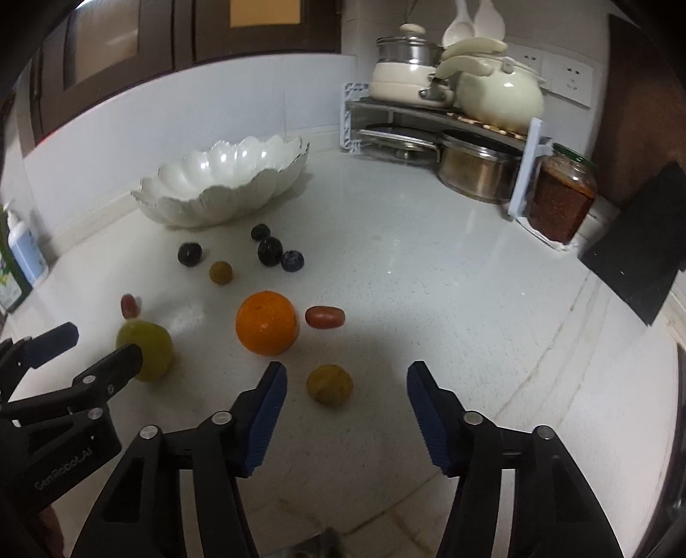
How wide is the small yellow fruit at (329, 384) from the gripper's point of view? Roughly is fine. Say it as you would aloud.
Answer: One inch
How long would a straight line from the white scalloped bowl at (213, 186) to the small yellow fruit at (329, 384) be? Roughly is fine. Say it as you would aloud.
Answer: Nine inches
